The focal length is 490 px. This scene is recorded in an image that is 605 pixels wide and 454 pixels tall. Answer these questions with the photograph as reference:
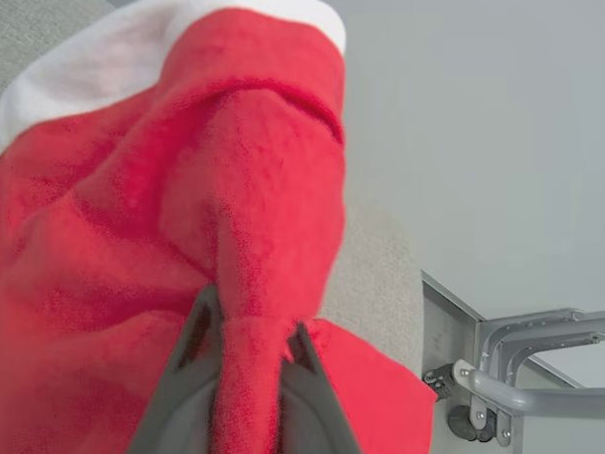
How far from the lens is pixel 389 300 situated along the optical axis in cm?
36.0

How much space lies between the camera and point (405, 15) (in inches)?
20.54

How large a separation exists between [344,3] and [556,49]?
21.7cm

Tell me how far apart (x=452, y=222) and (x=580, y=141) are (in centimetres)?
22.7

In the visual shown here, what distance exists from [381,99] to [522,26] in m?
0.16

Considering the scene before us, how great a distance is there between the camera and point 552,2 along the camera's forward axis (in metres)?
0.49

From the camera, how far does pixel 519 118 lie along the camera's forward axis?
0.61m

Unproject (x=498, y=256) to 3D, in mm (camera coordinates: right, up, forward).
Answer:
(331, -52, 866)

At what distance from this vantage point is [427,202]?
0.78 metres

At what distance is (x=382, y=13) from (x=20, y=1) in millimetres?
379

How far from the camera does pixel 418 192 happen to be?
2.489 ft

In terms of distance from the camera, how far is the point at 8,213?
6.78 inches

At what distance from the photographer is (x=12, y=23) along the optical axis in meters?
0.22

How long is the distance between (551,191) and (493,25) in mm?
287

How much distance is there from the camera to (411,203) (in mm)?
783

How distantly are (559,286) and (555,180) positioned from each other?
0.26 meters

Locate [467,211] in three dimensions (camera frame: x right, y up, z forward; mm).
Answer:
(248, 22, 777)

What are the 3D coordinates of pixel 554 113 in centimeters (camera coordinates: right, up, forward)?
(28.4, 12.8, 59.4)
